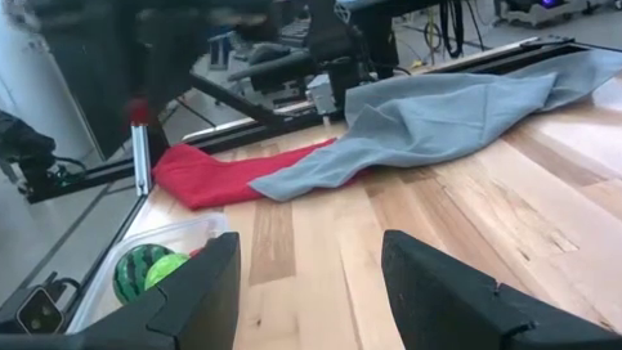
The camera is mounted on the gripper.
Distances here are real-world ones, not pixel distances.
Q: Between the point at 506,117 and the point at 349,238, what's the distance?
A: approx 11 inches
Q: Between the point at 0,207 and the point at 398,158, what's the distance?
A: approx 169 inches
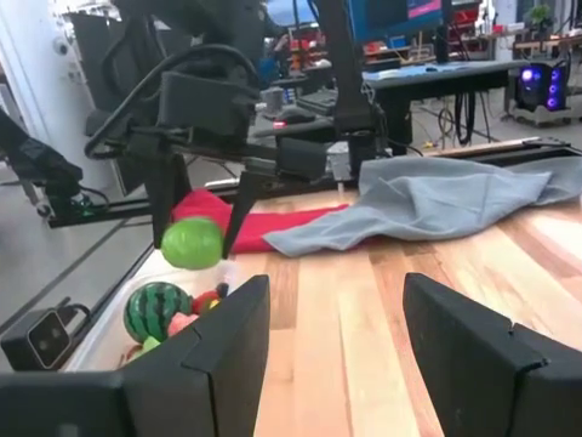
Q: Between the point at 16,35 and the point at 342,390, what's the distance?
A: approx 171 inches
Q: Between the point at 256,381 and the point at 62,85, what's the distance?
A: approx 175 inches
